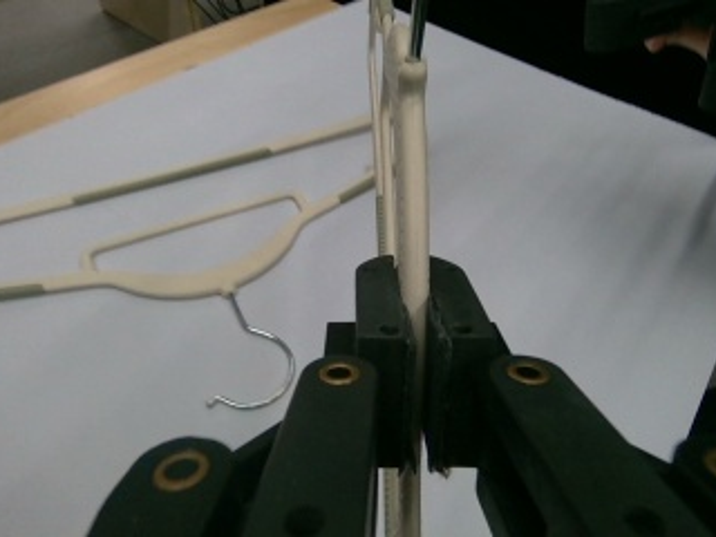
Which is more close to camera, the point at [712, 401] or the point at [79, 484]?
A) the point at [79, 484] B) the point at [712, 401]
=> A
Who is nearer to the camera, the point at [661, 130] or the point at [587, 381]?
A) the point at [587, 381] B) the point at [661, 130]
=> A
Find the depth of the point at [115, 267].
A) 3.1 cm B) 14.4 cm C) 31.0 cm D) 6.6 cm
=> C
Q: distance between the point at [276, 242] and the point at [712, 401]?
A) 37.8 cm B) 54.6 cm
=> A
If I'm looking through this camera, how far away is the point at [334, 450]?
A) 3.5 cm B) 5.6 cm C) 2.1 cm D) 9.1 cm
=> B
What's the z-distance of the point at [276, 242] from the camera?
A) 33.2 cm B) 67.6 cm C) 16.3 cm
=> A
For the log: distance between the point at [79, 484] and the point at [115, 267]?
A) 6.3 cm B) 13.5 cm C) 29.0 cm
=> B
